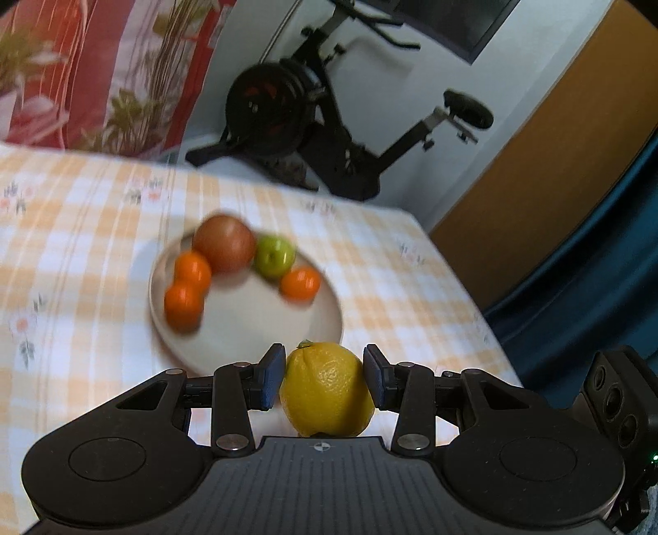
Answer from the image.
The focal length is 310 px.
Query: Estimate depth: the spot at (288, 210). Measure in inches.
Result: I'd estimate 18.0 inches.
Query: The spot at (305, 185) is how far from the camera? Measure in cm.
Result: The camera is 147.1 centimeters from the spot at (305, 185).
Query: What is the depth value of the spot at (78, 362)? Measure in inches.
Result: It's roughly 7.2 inches from the lens.
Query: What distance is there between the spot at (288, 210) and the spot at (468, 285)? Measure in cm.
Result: It's about 69.6 centimeters.
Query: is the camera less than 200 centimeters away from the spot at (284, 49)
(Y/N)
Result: Y
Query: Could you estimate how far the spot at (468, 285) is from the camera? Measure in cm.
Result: The spot at (468, 285) sits about 90.7 centimeters away.
